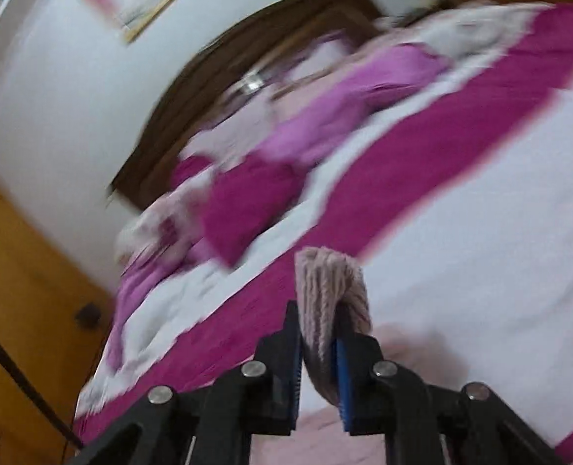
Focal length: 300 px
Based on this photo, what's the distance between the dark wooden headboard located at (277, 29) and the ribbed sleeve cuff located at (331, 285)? approximately 1.747 metres
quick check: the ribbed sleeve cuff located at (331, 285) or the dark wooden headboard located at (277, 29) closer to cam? the ribbed sleeve cuff
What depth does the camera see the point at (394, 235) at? approximately 0.235 metres
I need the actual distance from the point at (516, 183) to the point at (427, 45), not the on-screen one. approximately 0.345 metres
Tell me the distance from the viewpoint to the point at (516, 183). approximately 0.169 metres
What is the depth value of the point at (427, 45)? approximately 0.380 metres
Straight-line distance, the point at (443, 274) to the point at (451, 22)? approximately 0.437 metres
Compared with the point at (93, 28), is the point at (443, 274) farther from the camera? no
